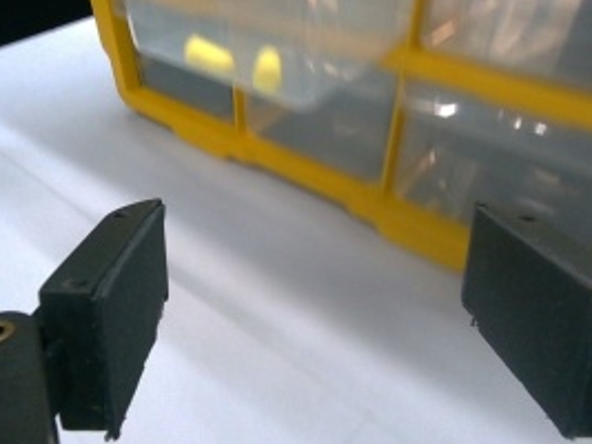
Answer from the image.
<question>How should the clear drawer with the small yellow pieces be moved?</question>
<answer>Slowly and level, to avoid spilling</answer>
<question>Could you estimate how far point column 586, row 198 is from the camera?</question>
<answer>About 23.6 cm</answer>
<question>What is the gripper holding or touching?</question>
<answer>The gripper isn't holding anything; the space between its jaws is empty.</answer>
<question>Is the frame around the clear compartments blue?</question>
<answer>No, the frame is yellow.</answer>
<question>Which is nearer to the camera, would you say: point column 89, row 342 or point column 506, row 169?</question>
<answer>Point column 89, row 342</answer>
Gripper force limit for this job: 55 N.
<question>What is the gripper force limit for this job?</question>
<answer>55 N</answer>
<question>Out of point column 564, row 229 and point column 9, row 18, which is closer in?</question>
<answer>Point column 564, row 229</answer>
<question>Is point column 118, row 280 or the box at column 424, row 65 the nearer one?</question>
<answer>Point column 118, row 280</answer>
